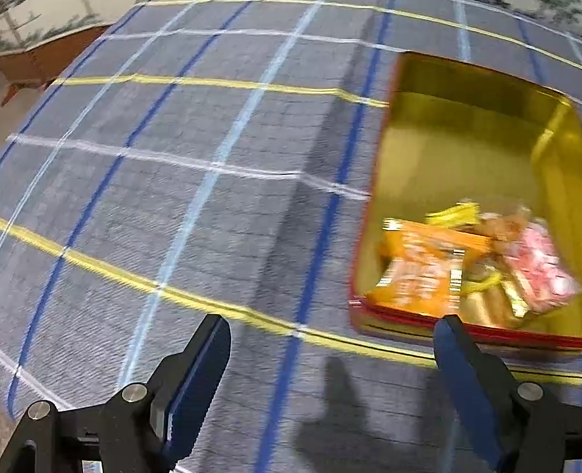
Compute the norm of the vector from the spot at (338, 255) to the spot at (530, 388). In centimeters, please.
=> Around 17.3 cm.
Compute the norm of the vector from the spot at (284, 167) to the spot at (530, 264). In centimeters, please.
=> Around 19.1 cm.
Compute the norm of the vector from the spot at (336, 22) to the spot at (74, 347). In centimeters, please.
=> Around 44.8 cm.
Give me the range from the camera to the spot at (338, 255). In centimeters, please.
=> Around 23.7 cm.
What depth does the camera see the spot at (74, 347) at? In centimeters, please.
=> Around 21.8 cm.
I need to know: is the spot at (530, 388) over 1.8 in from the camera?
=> Yes.
